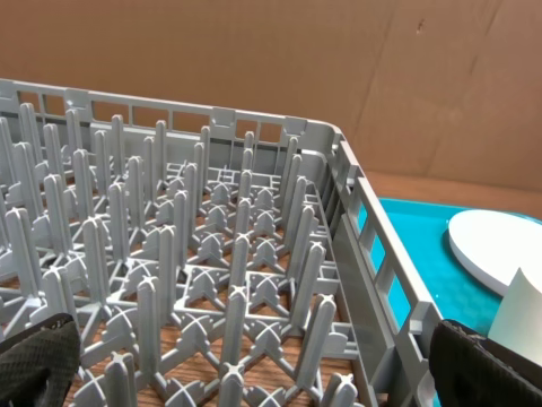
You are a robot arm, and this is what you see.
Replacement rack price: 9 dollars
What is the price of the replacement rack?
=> The replacement rack costs 9 dollars.
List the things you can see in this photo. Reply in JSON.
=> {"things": ["grey plastic dish rack with upright prongs", "turquoise tray", "white plate", "pale rounded object, possibly a cup", "black gripper fingers", "wooden surface", "brown cardboard backdrop"]}
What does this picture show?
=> A grey dish rack with rows of upright prongs stands next to a turquoise tray holding a white plate, with dark gripper fingers at the lower edges of the view.
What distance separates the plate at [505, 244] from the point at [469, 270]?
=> Around 91 millimetres
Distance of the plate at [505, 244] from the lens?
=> Around 458 millimetres
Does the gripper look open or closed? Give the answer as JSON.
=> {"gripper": "open"}
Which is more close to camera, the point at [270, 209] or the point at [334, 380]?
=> The point at [334, 380]
